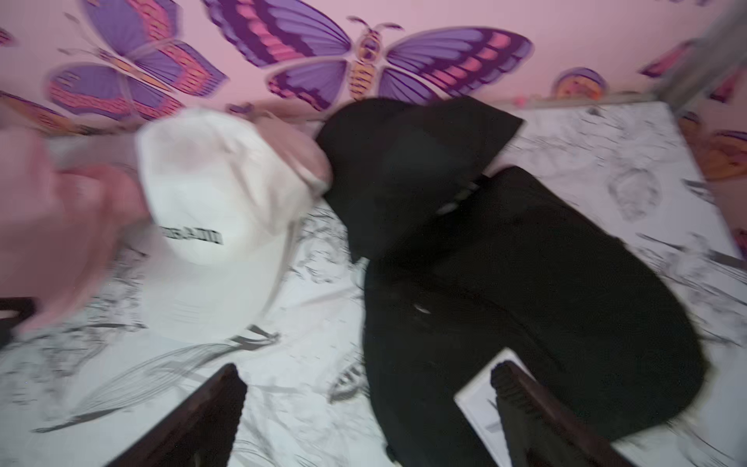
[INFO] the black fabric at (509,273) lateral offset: Right: 11cm
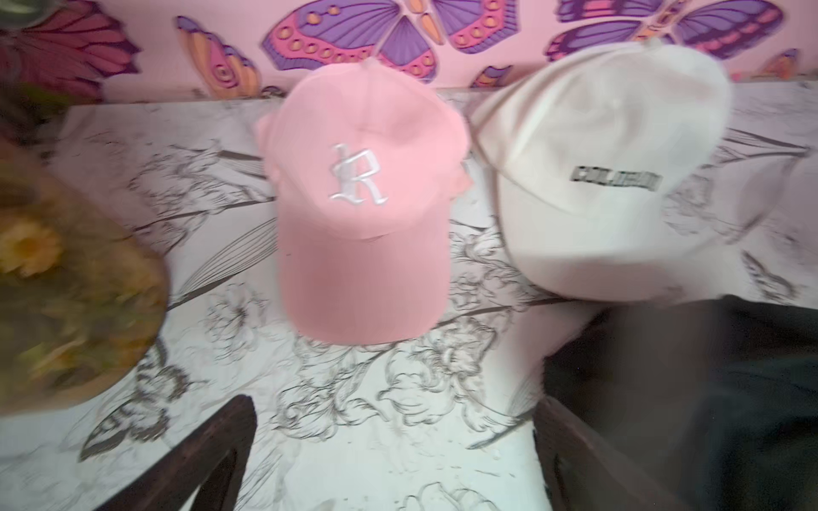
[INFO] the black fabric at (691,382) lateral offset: Right: 18cm
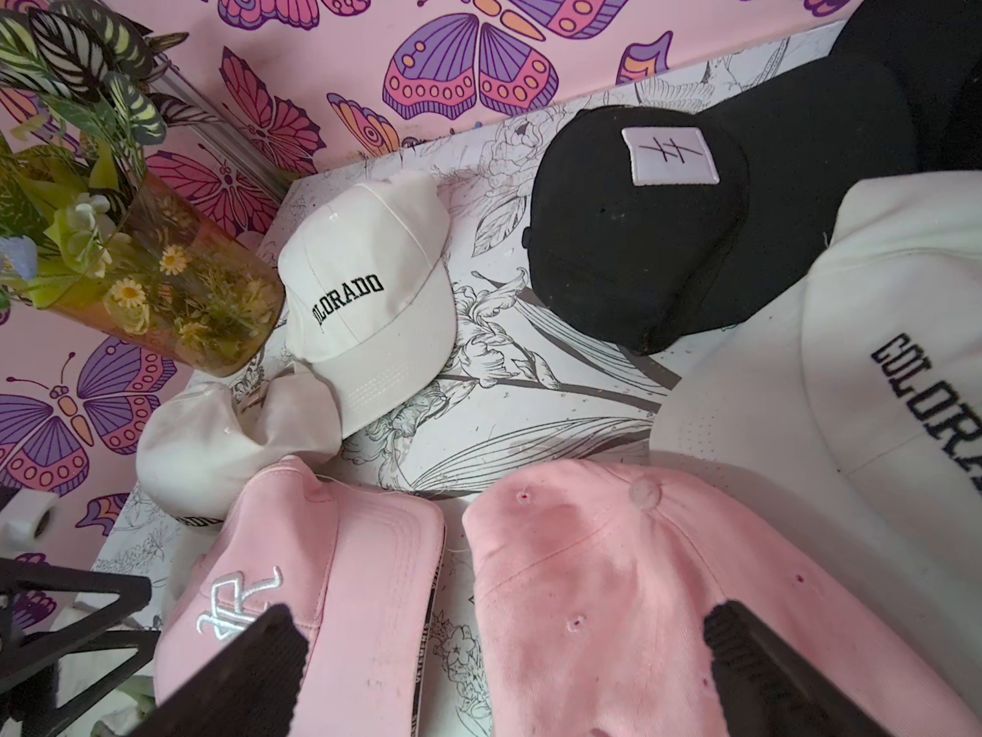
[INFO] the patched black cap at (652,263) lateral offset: Right: 8cm
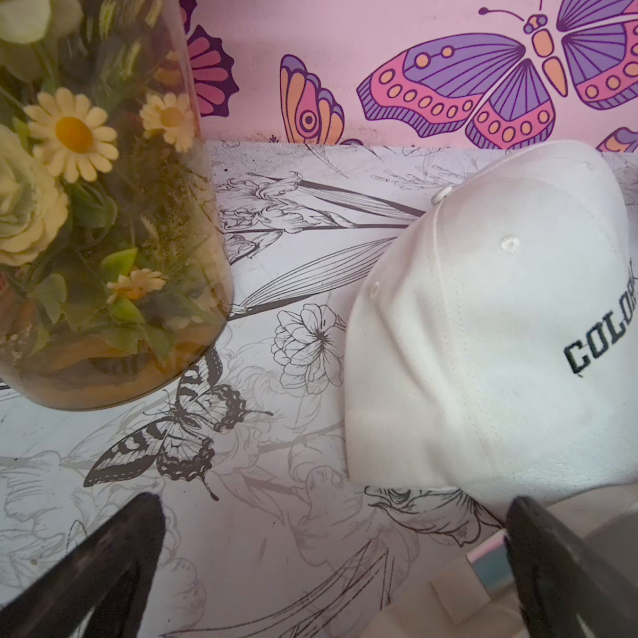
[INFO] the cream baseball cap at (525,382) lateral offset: Right: 8cm
